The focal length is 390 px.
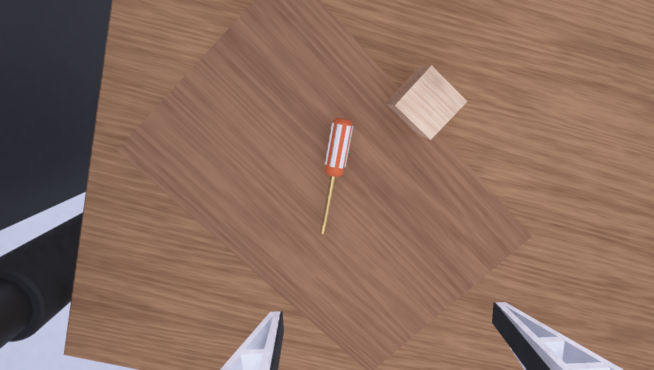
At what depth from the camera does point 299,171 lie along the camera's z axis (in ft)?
1.35

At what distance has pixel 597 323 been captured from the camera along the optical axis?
472mm

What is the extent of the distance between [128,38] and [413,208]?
0.34m

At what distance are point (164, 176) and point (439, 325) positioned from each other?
35.4cm

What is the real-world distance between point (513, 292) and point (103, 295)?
18.45 inches

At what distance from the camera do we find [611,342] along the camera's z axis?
0.48 metres

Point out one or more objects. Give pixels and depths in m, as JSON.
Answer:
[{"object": "block", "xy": [426, 101], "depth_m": 0.354}, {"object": "screwdriver", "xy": [337, 157], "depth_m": 0.391}]

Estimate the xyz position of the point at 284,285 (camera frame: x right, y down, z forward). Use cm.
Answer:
(-4.8, 11.5, 44.4)

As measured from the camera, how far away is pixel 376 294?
45.1 centimetres

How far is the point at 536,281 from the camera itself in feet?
1.49

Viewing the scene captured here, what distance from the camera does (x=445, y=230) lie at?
1.426ft

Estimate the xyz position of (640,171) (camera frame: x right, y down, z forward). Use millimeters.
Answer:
(341, -16, 428)

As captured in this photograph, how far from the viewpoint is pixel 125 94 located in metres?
0.39

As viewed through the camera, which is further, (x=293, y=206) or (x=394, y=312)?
(x=394, y=312)

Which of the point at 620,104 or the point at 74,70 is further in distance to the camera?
the point at 74,70

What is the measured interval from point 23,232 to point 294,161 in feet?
4.72

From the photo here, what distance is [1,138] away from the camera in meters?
0.64

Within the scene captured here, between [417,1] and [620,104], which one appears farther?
[620,104]
